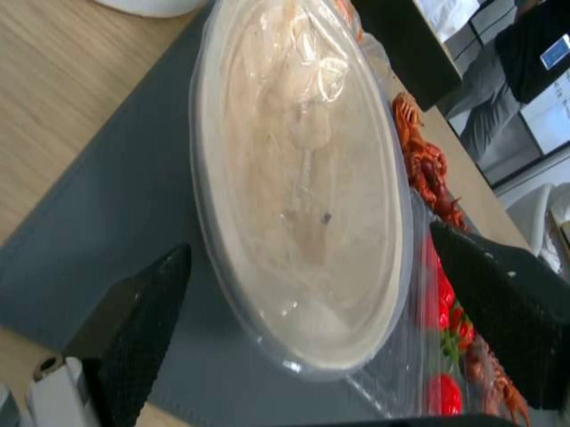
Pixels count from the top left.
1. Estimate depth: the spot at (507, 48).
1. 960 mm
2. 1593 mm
2
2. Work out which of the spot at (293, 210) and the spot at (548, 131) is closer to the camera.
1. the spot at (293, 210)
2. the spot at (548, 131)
1
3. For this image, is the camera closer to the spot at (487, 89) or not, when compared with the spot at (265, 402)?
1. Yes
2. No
2
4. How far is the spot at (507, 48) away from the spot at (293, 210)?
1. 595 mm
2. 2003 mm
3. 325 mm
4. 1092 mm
2
